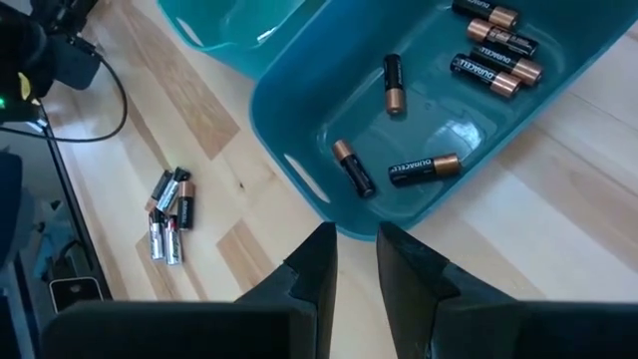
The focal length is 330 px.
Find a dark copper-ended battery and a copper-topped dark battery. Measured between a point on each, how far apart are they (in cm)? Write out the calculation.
Dark copper-ended battery: pixel (503, 84), depth ~ 22.0 cm
Copper-topped dark battery: pixel (344, 154), depth ~ 25.8 cm
Offset in the image plane ~ 11.5 cm
Depth offset = 25.8 - 22.0 = 3.8 cm
Straight-line distance = sqrt(offset in the image plane**2 + depth offset**2) = sqrt(11.5**2 + 3.8**2) = 12.1 cm
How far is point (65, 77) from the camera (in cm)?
40.3
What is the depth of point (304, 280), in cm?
6.7
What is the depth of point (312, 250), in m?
0.082
